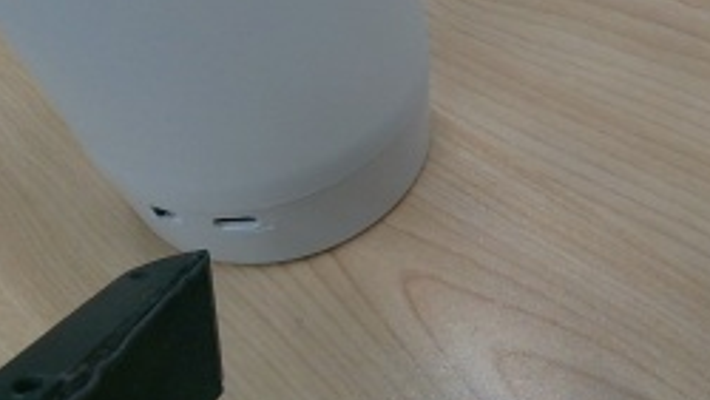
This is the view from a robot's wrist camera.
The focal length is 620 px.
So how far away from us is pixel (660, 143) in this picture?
In this image, the depth of pixel (660, 143) is roughly 6.1 inches.
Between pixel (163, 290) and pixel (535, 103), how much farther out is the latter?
The difference in camera distance, pixel (535, 103) minus pixel (163, 290), is 3.5 inches.
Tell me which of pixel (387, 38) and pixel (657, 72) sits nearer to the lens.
Measured from the camera, the closer of pixel (387, 38) and pixel (657, 72) is pixel (387, 38).
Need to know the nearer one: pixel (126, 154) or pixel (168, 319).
The nearer to the camera, of pixel (126, 154) and pixel (168, 319), is pixel (168, 319).
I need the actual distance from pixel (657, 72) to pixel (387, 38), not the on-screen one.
Pixel (657, 72) and pixel (387, 38) sit about 3.7 inches from each other.
